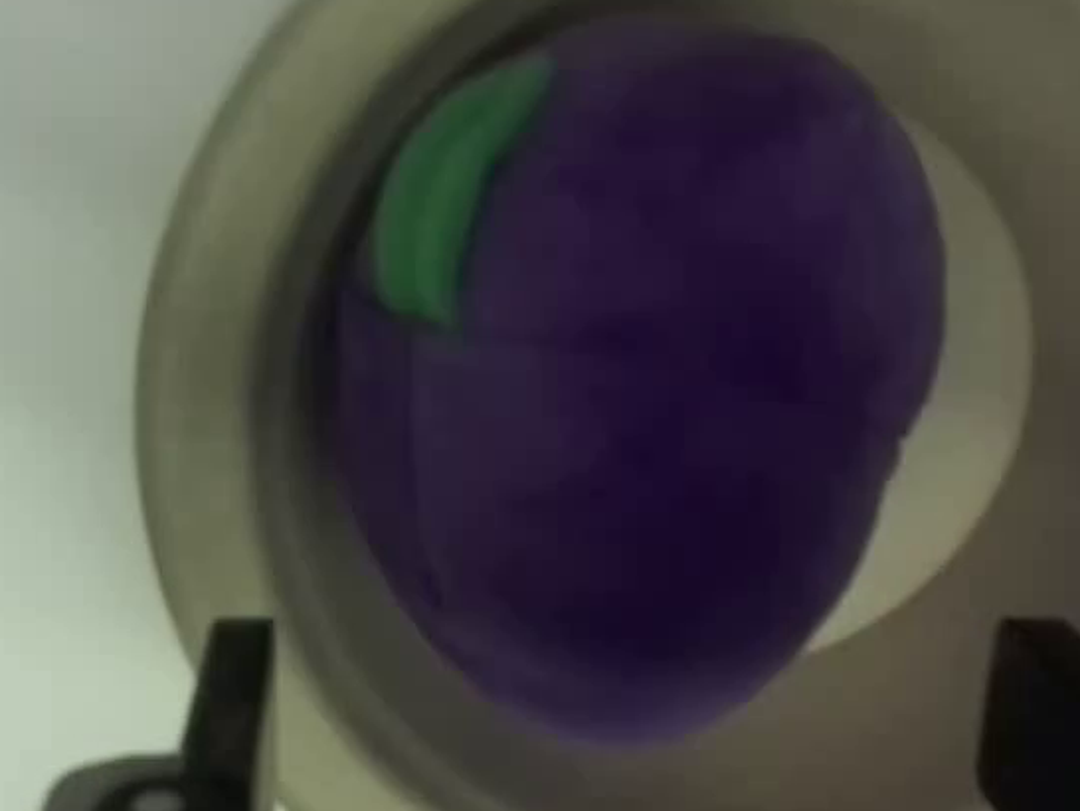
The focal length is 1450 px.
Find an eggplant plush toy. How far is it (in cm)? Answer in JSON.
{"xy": [653, 380], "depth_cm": 13.3}
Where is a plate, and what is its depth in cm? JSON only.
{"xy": [198, 398], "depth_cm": 17.8}
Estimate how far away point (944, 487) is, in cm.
21.3
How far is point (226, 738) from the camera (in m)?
0.13
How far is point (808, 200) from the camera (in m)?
0.13
